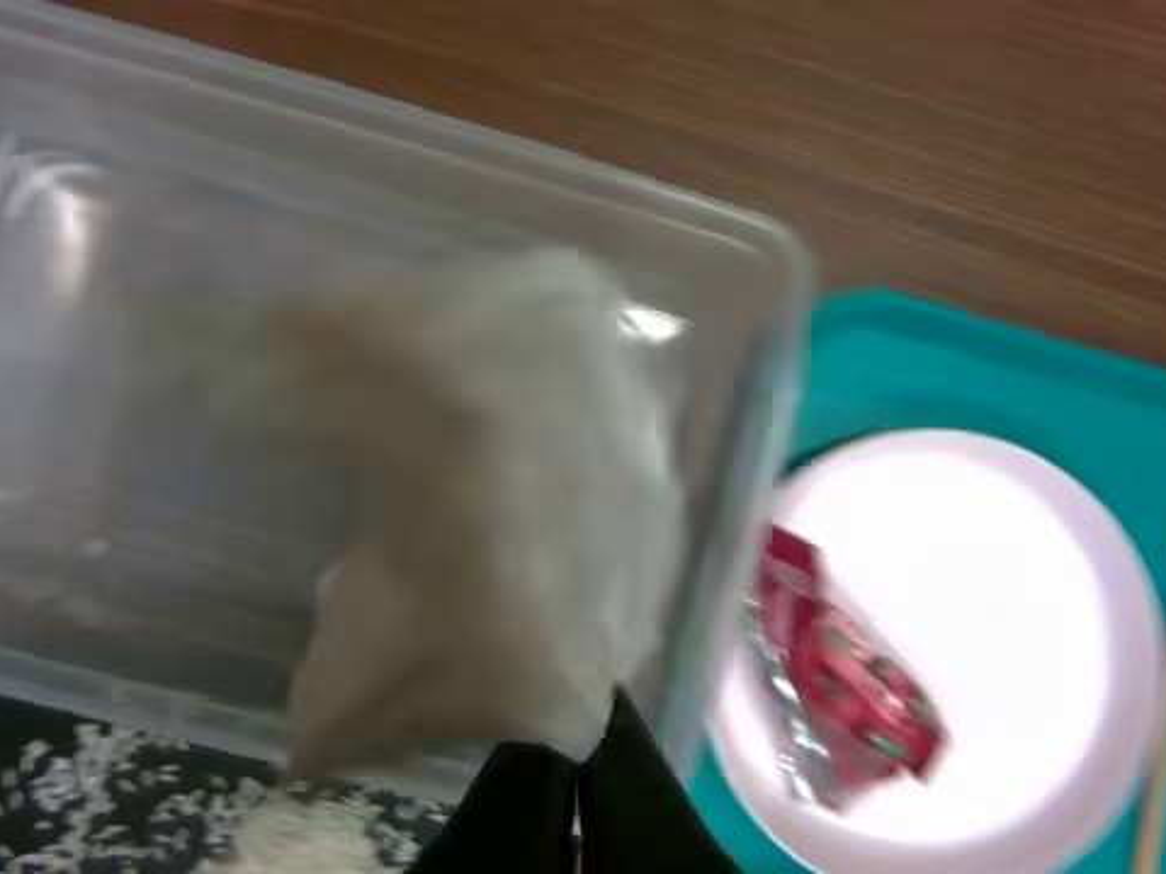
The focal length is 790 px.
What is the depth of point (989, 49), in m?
0.348
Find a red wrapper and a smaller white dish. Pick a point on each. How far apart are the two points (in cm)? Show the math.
Red wrapper: at (865, 705), depth ≈ 31.9 cm
Smaller white dish: at (985, 562), depth ≈ 32.8 cm
Offset across the image ≈ 7.8 cm
Depth offset = 32.8 - 31.9 = 0.9 cm
Total distance = sqrt(offset across the image^2 + depth offset^2) = sqrt(7.8^2 + 0.9^2) = 7.9 cm
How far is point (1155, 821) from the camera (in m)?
0.336
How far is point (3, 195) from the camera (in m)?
0.309
